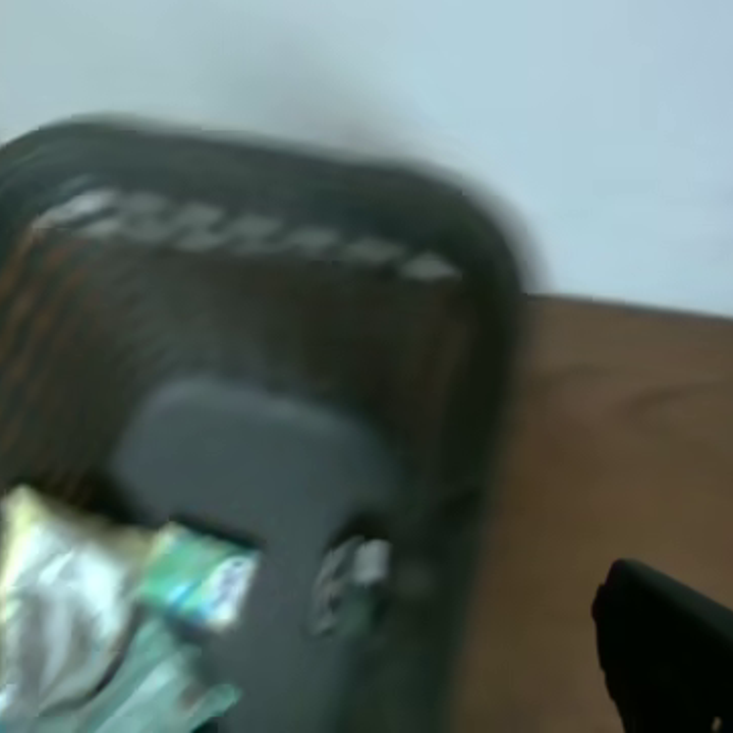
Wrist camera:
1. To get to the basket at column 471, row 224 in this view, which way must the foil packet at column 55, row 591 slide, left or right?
Right
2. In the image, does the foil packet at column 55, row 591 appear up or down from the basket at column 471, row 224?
Down
